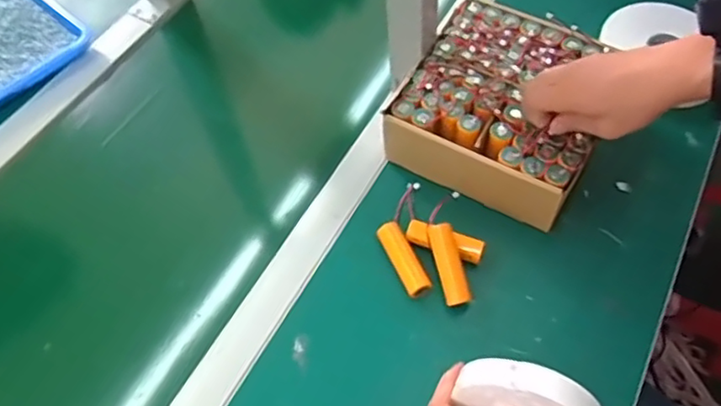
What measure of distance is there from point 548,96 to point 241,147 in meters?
0.652

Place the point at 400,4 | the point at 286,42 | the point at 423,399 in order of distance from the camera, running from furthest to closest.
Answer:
the point at 286,42
the point at 400,4
the point at 423,399

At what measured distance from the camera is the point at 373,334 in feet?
1.774

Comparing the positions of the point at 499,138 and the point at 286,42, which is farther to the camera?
the point at 286,42

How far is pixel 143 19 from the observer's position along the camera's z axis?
2.523 ft

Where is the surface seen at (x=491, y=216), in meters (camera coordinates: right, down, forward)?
(0.128, 0.013, 0.597)

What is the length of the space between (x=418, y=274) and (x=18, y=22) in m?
0.569

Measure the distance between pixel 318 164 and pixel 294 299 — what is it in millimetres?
1418

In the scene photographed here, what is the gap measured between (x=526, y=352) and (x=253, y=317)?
9.48 inches

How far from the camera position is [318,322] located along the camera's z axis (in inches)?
21.78

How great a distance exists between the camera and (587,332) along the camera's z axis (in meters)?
0.543

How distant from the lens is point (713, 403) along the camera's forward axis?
4.000 feet

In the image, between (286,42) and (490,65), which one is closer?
(490,65)

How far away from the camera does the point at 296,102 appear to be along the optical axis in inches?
72.70

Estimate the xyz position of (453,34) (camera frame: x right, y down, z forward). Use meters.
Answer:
(0.096, -0.174, 0.629)

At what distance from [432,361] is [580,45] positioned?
0.352 m

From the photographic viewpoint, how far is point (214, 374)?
1.735 ft

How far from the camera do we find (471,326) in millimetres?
541

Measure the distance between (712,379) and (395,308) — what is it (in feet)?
3.400

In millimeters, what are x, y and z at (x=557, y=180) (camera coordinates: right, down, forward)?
(174, -20, 533)

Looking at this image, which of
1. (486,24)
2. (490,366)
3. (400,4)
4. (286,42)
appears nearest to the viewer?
(490,366)

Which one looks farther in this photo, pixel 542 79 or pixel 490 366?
pixel 542 79

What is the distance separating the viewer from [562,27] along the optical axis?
2.045ft
